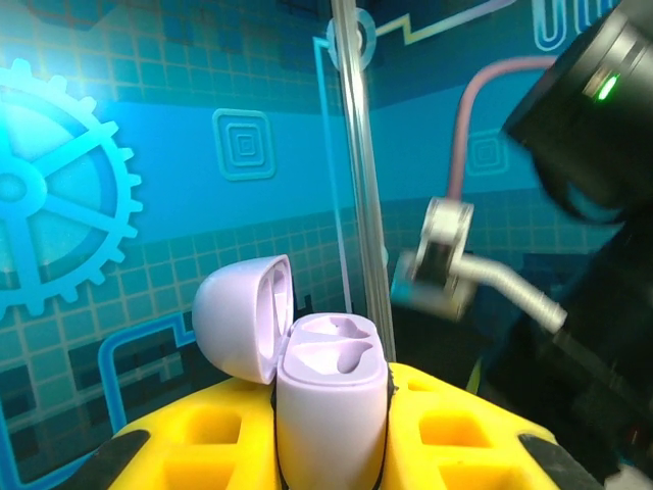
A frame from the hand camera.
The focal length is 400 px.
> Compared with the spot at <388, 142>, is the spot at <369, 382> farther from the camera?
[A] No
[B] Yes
[A]
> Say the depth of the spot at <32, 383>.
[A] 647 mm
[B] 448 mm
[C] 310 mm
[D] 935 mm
[B]
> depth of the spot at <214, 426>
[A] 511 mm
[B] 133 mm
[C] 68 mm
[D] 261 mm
[C]
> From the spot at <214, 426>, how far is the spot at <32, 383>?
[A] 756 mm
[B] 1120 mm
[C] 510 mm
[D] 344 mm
[C]
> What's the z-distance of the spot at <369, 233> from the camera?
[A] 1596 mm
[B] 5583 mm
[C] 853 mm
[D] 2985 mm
[C]
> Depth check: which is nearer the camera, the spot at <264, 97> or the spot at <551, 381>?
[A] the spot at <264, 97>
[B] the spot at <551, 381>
[B]
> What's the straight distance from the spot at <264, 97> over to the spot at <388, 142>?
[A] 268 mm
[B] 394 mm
[A]
